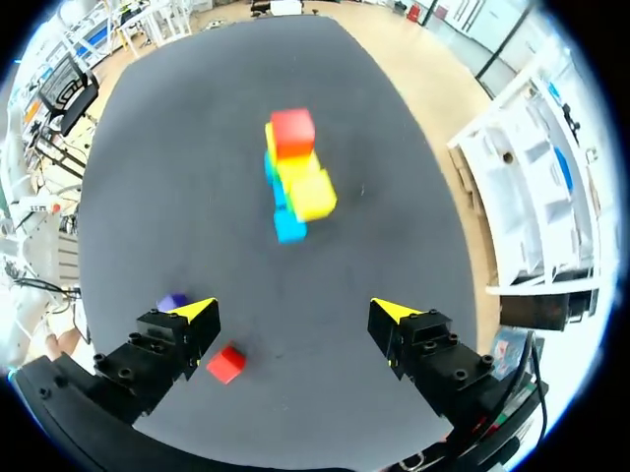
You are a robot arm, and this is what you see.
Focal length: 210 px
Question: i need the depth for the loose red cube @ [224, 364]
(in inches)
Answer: 7.1 inches.

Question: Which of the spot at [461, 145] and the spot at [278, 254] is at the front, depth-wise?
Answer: The spot at [278, 254].

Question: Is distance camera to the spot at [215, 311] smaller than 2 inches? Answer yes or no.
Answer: No.

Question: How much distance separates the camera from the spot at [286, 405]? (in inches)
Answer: 7.9 inches.

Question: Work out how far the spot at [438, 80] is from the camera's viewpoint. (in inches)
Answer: 52.6 inches.

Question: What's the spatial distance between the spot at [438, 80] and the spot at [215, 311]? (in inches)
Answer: 96.0 inches.

